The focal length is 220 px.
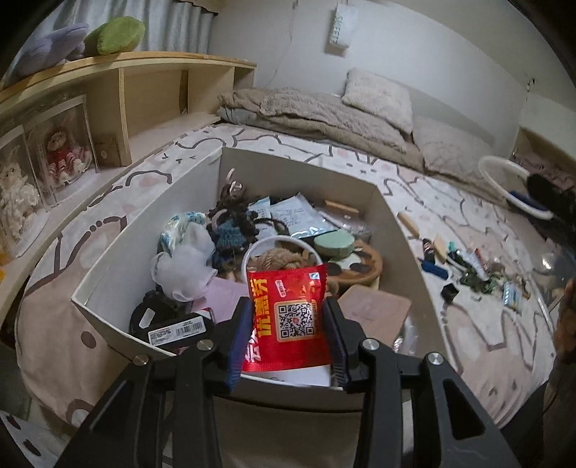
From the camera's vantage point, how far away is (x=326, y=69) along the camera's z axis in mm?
965

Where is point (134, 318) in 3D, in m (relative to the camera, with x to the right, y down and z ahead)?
(-0.138, 0.065, 0.159)

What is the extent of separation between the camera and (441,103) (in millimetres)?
913

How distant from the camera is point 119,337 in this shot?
0.310 feet

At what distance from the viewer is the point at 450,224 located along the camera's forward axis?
0.528 metres

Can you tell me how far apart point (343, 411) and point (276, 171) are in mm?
330

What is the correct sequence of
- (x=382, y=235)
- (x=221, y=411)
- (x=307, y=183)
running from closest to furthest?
1. (x=221, y=411)
2. (x=382, y=235)
3. (x=307, y=183)

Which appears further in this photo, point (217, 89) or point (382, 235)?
point (217, 89)

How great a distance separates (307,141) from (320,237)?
2.347ft

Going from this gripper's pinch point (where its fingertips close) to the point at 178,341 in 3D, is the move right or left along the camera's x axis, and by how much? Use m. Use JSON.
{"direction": "left", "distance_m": 0.081}

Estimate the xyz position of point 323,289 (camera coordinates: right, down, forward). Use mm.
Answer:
(22, 25, 125)

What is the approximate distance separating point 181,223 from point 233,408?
0.194 m

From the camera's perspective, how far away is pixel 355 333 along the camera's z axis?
84 mm

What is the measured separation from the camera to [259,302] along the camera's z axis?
12.2 cm

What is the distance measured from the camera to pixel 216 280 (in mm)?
186

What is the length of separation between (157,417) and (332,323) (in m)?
0.083

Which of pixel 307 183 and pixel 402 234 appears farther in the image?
pixel 307 183

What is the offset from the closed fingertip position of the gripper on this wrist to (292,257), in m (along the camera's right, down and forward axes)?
(0.006, -0.025, 0.056)

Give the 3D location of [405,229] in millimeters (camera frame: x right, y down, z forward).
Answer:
(280, -40, 463)

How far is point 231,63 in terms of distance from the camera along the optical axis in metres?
0.719

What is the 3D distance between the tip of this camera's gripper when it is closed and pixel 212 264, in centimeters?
10.2

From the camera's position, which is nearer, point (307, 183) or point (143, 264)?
point (143, 264)

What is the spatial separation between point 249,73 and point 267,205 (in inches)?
48.73

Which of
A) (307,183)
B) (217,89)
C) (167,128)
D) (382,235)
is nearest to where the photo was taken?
(382,235)

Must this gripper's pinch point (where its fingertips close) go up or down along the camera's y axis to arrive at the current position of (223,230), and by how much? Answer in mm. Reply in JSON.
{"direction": "up", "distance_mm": 51}

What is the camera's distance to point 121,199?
327 millimetres

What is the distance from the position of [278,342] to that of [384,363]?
6.4cm
